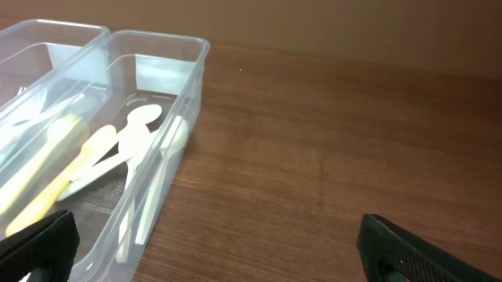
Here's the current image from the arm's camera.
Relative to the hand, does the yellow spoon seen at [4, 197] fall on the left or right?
left
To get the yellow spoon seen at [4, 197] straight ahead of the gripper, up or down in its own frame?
down
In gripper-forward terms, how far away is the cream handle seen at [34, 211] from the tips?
4.9 in
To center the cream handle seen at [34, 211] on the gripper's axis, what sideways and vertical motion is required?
left 6.4 in and down 4.3 in
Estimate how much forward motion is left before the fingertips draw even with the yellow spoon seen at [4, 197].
5.9 in
